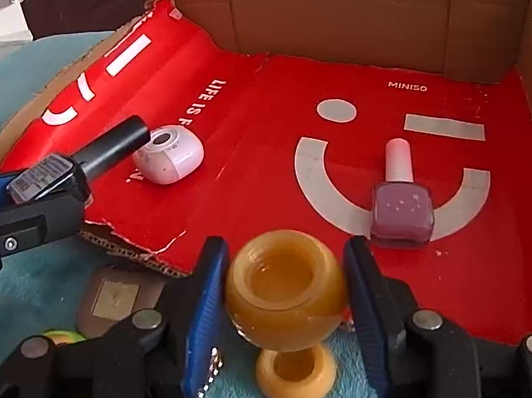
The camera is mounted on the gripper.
**I need the width of the pink nail polish bottle.**
0.033 m

**What's the depth of the cardboard tray in this frame?**
0.296 m

